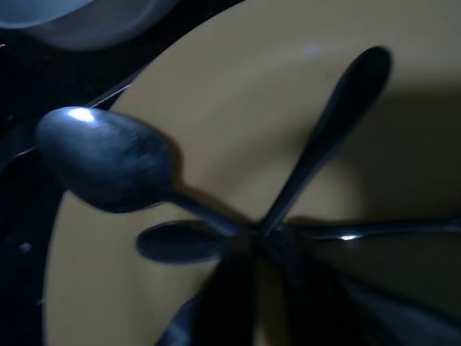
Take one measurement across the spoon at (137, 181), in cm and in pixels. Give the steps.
Actual size ≈ 3.2 cm
Endpoints: (131, 211), (149, 127)
Size in the image = √((149 - 131)² + (211 - 127)²) = 86 px
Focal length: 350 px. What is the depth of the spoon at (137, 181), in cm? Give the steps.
Distance = focal length · actual size / size in the image = 350 · 3.2 / 86 = 13.0 cm
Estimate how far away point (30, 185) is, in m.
0.182
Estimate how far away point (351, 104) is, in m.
0.124
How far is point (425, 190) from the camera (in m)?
0.117
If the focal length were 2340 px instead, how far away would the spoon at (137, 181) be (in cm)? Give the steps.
Distance = focal length · actual size / size in the image = 2340 · 3.2 / 86 = 87.1 cm
